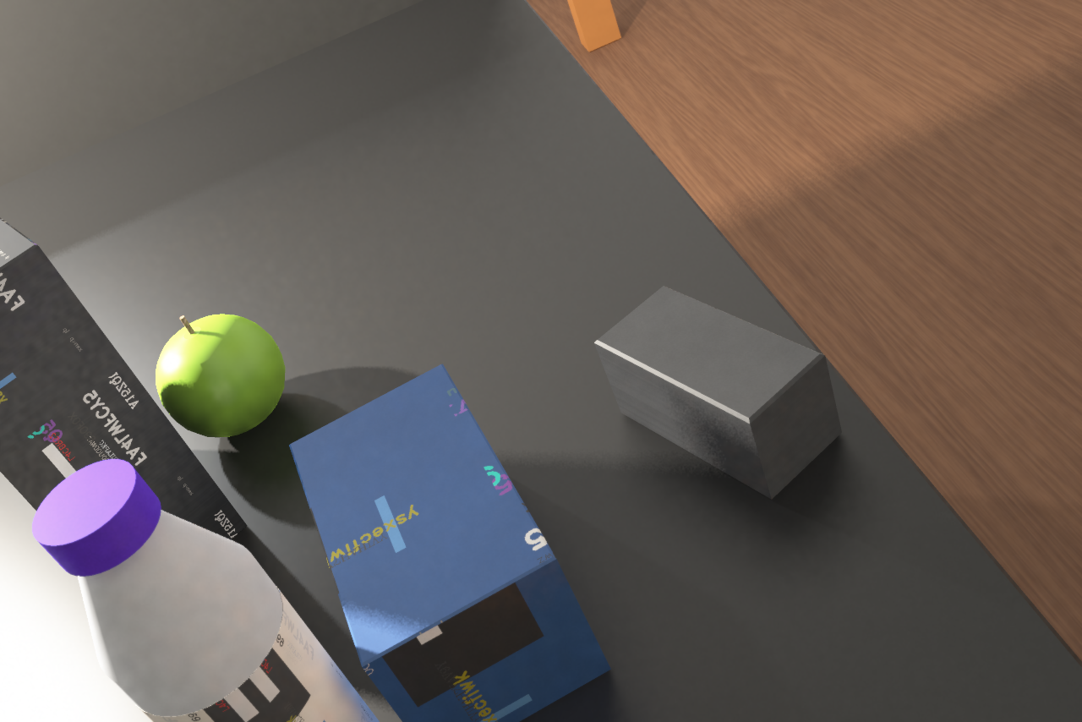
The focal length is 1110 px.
pixel (375, 631) depth: 35.6 cm
closer to viewer the box at (441, 562) vs the bottle at (186, 610): The bottle
depth to pixel (202, 551): 31.2 cm
farther-by pixel (848, 51) vs pixel (733, 529): 164.1 cm
estimated 3D distance, the bottle at (186, 610) to pixel (919, 197): 155.2 cm
nearer the camera, pixel (735, 364) or pixel (919, 197): Pixel (735, 364)
line length the box at (441, 562) to the block at (722, 388): 12.6 cm
